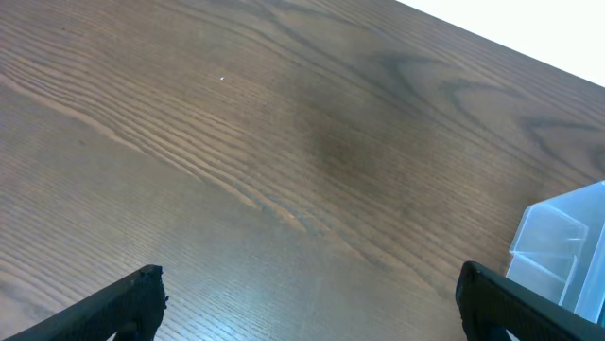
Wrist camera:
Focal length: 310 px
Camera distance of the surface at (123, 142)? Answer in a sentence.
That's 14.5 in.
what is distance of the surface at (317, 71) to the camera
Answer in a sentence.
The depth is 16.0 in.
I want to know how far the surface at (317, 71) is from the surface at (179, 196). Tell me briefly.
Roughly 9.2 in in a straight line.
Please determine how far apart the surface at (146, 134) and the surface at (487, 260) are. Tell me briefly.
Around 17.1 in, point to point.
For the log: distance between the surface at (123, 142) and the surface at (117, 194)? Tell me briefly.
Somewhere around 2.5 in.
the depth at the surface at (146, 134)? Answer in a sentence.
I'd say 14.6 in.
